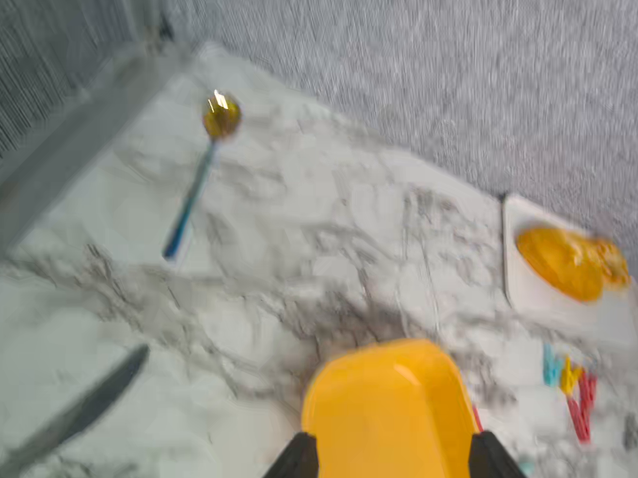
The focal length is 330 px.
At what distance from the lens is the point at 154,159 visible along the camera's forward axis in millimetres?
402

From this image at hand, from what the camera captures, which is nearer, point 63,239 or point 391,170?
point 63,239

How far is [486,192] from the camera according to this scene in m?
0.568

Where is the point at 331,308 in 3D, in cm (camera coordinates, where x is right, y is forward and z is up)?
(1.7, 37.0, -7.5)

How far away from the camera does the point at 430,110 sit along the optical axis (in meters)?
0.499

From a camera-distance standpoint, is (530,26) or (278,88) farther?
(278,88)

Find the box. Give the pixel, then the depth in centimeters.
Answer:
[391,394], 33.8 centimeters

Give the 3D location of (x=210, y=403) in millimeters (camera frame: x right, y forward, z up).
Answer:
(-92, 306, -137)

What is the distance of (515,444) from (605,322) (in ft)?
0.990

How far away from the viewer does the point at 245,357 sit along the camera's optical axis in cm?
32.8

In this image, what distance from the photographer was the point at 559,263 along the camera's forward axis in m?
0.448

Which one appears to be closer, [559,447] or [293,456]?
[293,456]

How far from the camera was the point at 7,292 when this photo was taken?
0.316 metres

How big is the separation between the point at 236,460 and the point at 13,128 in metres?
0.367

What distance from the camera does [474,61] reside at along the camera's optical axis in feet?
1.411

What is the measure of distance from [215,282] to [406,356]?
0.680 feet

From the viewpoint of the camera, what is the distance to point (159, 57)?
0.468m

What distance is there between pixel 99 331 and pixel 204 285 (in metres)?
0.085
